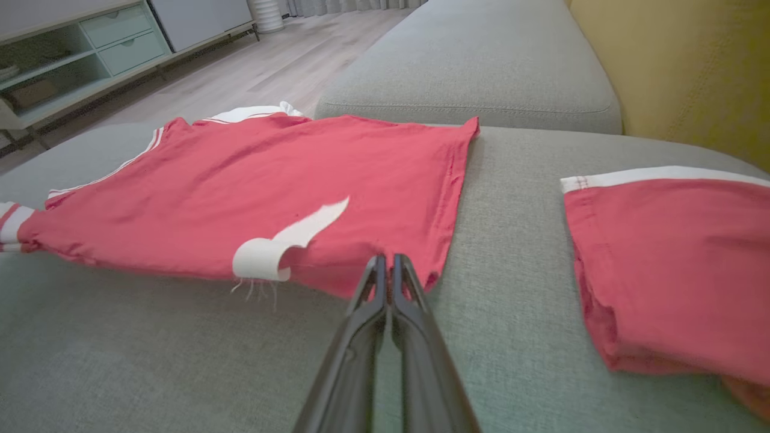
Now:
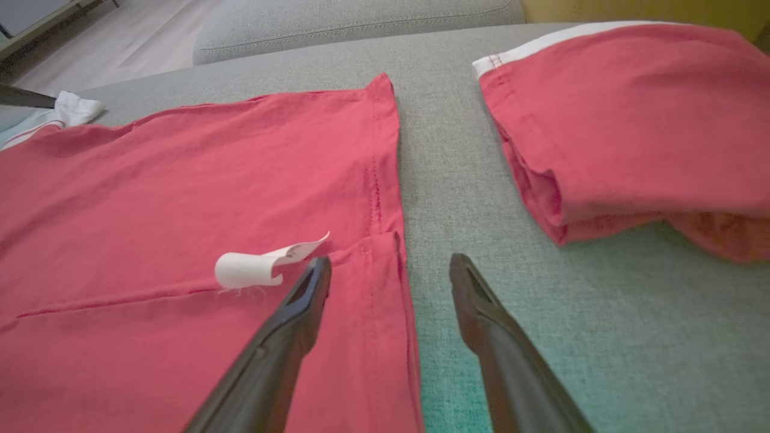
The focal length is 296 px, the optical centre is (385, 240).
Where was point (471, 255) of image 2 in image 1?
[526, 357]
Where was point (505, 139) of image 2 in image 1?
[578, 259]
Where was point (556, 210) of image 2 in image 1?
[612, 339]
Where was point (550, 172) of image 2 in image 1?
[611, 308]
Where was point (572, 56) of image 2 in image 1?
[655, 196]
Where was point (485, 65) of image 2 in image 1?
[572, 184]
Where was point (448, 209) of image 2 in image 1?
[514, 309]
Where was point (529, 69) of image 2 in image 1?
[612, 197]
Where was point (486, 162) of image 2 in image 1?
[557, 273]
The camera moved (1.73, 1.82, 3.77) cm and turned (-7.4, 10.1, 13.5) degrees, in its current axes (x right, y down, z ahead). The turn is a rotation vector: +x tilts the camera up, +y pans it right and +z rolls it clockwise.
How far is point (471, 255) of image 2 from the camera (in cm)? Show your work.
Match in image 1: (526, 357)
Lens distortion: small
With the camera's turn undone = (526, 357) rotated by (7.4, -10.1, -13.5) degrees = (480, 282)
Disparity in y = 282 - 255 = 27 px
Pixels from centre = 282 - 240 = 42 px
Depth = (focal length · move down - pixels from centre · move ahead) / disparity = (296 · 1.82 - 42 · 3.77) / 27 = (538.72 - 158.34) / 27 = 380.38 / 27 = 14.1 cm
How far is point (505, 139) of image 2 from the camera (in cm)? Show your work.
Match in image 1: (578, 259)
Lens distortion: small
With the camera's turn undone = (578, 259) rotated by (7.4, -10.1, -13.5) degrees = (507, 185)
Disparity in y = 185 - 139 = 46 px
Pixels from centre = 185 - 240 = -55 px
Depth = (focal length · move down - pixels from centre · move ahead) / disparity = (296 · 1.82 - (-55) · 3.77) / 46 = (538.72 - (-207.35)) / 46 = 746.07 / 46 = 16.2 cm
